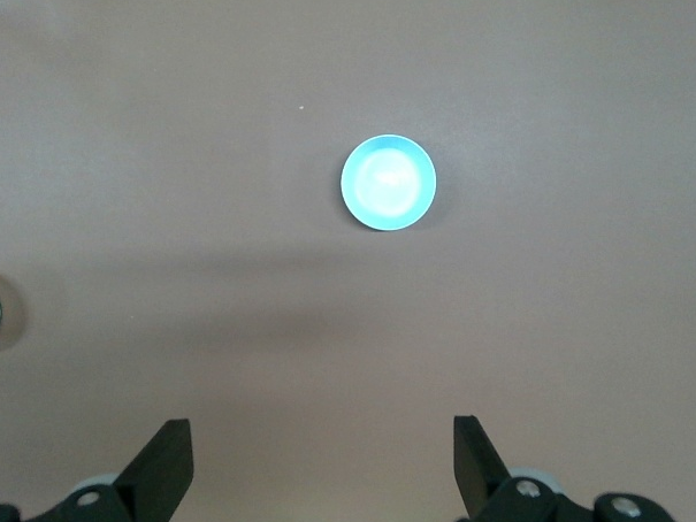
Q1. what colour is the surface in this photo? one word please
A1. grey

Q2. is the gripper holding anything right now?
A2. no, its two fingers are open with nothing between them.

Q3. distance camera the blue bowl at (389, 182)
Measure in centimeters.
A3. Around 59.5 cm.

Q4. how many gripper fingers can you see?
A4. two black ones

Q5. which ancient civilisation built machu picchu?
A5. machu picchu was built by the inca.

